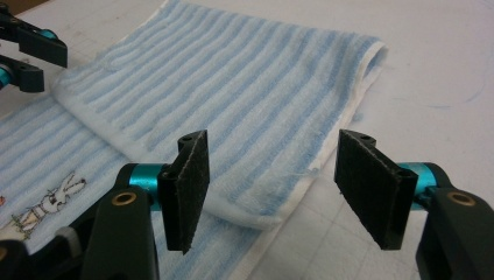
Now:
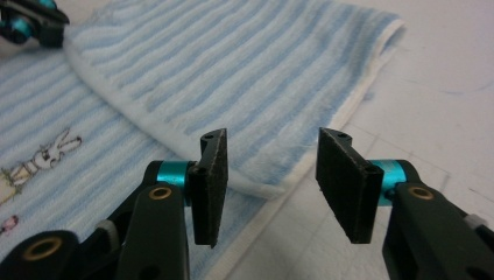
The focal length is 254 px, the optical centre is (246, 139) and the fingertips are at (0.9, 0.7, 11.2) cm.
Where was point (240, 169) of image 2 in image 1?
[237, 201]
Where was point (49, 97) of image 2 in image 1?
[56, 142]
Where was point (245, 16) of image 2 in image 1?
[235, 50]
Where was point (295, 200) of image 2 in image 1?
[290, 227]
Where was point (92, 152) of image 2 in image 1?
[96, 193]
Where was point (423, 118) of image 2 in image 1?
[413, 135]
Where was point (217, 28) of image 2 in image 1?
[209, 63]
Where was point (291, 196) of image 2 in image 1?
[287, 224]
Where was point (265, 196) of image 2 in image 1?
[261, 227]
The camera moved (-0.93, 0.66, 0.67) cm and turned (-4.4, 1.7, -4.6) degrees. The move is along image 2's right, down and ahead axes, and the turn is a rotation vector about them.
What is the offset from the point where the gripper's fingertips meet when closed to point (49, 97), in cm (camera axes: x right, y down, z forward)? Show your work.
Match in image 1: (56, 142)
Lens distortion: small
With the camera's turn undone = (56, 142) rotated by (4.4, -1.7, 4.6) degrees = (44, 106)
Shift in y = 106 - 97 = 9 px, too small to triangulate
Depth by eye ≈ 18.8 cm
Right of the camera ≈ -14.8 cm
Down from the camera ≈ -3.2 cm
From the fingertips = (right, down, depth) - fingertips = (-14.8, -3.2, 18.8) - (0.9, 0.7, 11.2) = (-15.7, -3.9, 7.6) cm
Between the fingers? no
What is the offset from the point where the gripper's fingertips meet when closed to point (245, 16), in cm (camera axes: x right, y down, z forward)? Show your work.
Match in image 1: (235, 50)
Lens distortion: small
With the camera's turn undone = (235, 50) rotated by (4.4, -1.7, 4.6) degrees = (235, 26)
Shift in x = 235 - 245 = -10 px
Pixels from centre = 235 - 246 = -11 px
Depth = (focal length · move right - pixels from centre · move ahead) / shift = (254 · (-0.93) - (-11) · 0.67) / (-10) = (-236.22 - (-7.37)) / (-10) = -228.85 / (-10) = 22.9 cm
Right of the camera = (x - centre x) · depth / focal length = (245 - 246) · 22.9 / 254 = -0.1 cm
Down from the camera = (y - centre y) · depth / focal length = (16 - 139) · 22.9 / 254 = -11.1 cm
From the fingertips = (right, down, depth) - fingertips = (-0.1, -11.1, 22.9) - (0.9, 0.7, 11.2) = (-1.0, -11.8, 11.7) cm
Between the fingers? no
